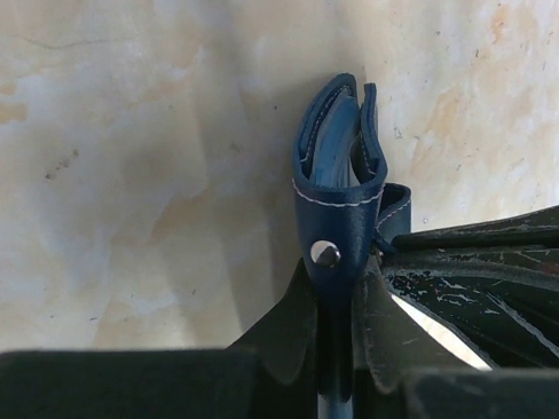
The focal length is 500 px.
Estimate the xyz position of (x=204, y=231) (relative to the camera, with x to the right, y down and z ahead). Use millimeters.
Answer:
(-21, 6, 145)

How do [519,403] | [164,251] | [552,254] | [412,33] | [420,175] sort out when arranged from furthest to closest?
[420,175], [412,33], [164,251], [552,254], [519,403]

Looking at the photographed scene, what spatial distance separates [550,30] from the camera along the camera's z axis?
0.23m

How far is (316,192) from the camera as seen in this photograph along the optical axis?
0.10 metres

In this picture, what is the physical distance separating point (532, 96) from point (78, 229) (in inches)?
8.35

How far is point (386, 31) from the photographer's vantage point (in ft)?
0.54

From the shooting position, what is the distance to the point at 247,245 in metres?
0.16

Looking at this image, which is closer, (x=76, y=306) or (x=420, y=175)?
(x=76, y=306)

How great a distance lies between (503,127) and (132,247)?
0.18 meters

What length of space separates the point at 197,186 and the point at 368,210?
5.5cm

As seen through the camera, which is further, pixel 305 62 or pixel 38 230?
pixel 305 62

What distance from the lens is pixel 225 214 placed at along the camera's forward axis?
0.484ft

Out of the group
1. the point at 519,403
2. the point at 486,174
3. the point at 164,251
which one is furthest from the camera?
the point at 486,174

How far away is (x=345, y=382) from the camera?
12.4 cm

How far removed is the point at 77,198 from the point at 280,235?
0.207ft

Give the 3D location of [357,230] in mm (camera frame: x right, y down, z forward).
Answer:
(17, 4, 103)

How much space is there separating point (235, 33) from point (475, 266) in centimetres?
8.9

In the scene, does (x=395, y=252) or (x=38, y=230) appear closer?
(x=38, y=230)

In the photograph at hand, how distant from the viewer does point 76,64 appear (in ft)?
0.37

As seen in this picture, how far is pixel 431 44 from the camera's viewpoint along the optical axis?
0.585 feet

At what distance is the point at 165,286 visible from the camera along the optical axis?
143mm

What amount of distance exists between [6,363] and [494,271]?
11.5cm

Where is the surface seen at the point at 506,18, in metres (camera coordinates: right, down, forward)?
(0.098, -0.082, 0.201)
